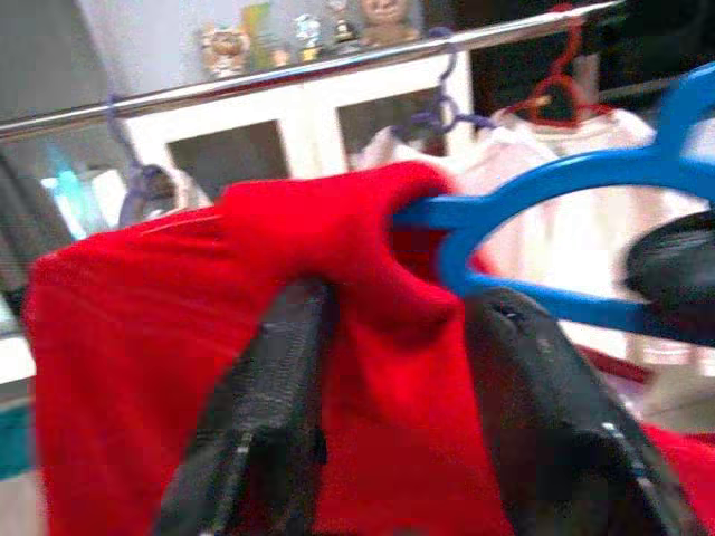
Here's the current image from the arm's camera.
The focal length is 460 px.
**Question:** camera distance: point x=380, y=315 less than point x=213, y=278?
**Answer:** Yes.

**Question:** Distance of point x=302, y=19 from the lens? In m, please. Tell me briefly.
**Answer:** 1.071 m from the camera.

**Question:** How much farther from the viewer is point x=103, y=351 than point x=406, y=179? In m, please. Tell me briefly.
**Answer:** About 0.048 m.

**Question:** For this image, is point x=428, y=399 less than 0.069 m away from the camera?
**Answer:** No.

